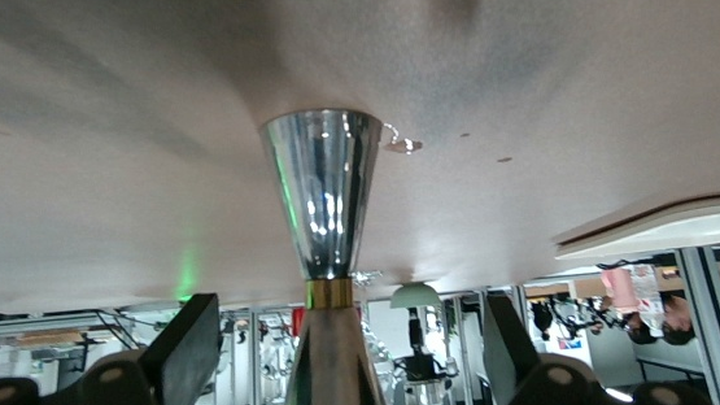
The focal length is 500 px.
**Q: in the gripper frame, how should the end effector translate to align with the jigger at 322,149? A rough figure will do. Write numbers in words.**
One centimetre to the left and six centimetres up.

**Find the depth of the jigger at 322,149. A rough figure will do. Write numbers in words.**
Fifteen centimetres.

